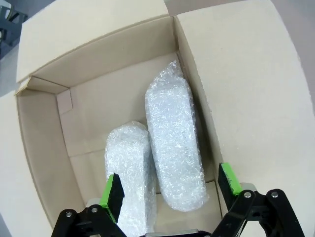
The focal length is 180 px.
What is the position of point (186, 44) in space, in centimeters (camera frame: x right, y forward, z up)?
(3.1, 17.5, 8.1)

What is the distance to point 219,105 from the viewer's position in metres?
0.16

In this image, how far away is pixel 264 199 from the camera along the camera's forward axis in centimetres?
8.6

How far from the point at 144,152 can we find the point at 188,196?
0.07 m

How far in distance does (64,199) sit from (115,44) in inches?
10.19

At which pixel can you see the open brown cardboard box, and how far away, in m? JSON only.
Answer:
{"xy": [98, 59], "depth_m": 0.234}

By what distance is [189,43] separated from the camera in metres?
0.17

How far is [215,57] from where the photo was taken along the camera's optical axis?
0.532 ft

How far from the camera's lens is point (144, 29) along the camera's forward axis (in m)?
0.19

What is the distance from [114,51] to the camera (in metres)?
0.22

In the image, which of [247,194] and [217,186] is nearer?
[247,194]

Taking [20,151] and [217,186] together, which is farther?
[217,186]

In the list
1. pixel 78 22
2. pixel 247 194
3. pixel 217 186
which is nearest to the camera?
pixel 247 194

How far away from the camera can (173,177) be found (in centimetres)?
19.9

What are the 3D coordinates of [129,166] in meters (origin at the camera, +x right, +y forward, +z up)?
(-0.033, 0.209, -0.055)

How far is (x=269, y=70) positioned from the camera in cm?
15.1

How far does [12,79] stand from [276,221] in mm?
2104

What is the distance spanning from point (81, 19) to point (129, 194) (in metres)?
0.23
